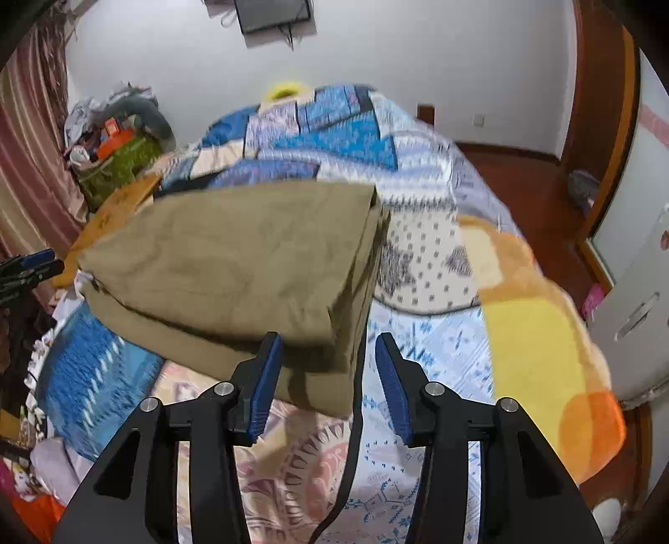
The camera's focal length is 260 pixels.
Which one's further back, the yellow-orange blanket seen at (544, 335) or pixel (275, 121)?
Pixel (275, 121).
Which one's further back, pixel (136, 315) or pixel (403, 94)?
Pixel (403, 94).
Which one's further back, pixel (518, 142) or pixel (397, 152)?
Pixel (518, 142).
